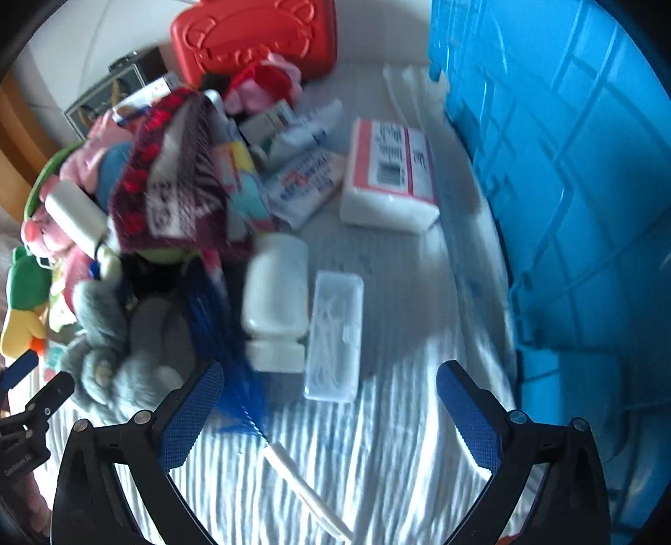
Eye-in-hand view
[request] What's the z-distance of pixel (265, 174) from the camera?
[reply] 258 millimetres
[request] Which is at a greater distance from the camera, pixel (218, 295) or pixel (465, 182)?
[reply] Pixel (465, 182)
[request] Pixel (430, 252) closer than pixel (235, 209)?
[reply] No
